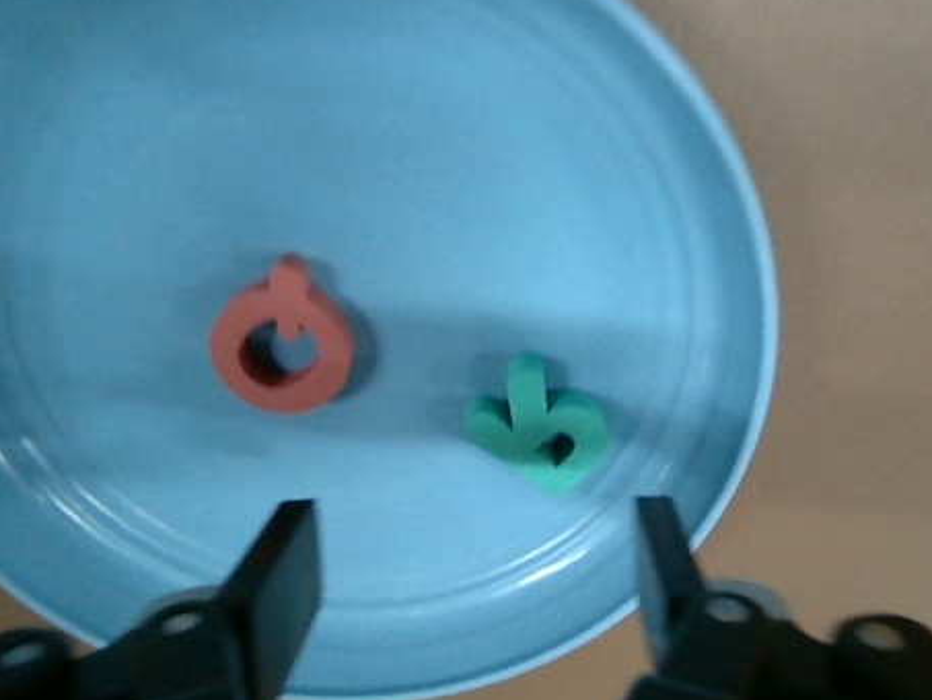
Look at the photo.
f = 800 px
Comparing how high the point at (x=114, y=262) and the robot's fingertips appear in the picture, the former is higher.
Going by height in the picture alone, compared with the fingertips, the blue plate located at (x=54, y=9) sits higher.
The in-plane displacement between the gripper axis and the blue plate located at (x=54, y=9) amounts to 8.0 cm to the left and 10.4 cm up.
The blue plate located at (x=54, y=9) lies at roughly 15.1 cm from the camera.
